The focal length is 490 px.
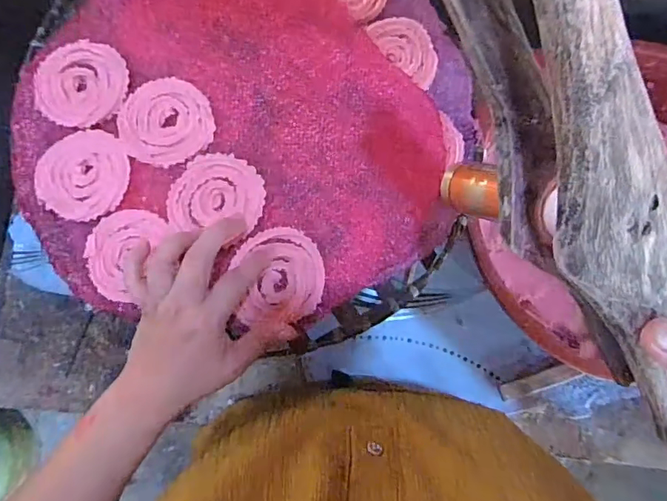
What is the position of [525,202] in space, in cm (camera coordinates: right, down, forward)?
(9.5, -2.4, 23.7)

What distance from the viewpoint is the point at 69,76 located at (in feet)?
1.49

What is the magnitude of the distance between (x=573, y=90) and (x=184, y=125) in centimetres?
33.6

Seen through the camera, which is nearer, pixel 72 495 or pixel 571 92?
pixel 571 92

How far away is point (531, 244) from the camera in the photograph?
0.24 metres

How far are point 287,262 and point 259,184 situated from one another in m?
0.07

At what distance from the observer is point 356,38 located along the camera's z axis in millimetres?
441

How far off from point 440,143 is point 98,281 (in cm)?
31.1

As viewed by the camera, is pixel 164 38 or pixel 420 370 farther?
pixel 420 370

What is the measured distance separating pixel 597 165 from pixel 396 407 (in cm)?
24.4

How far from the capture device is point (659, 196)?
0.682ft

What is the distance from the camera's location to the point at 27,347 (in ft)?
2.08

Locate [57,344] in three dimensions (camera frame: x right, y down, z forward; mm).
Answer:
(-338, 116, 631)

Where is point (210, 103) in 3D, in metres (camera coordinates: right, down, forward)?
(-0.107, -0.129, 0.440)

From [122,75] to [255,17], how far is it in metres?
0.13

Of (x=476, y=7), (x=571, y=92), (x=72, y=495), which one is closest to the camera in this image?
(x=571, y=92)

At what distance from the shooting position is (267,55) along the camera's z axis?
0.45m

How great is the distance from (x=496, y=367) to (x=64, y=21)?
590mm

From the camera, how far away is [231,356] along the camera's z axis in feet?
1.21

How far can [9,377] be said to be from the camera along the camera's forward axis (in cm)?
62.6

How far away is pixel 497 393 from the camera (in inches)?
23.56

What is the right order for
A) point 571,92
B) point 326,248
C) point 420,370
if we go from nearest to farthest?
point 571,92 → point 326,248 → point 420,370
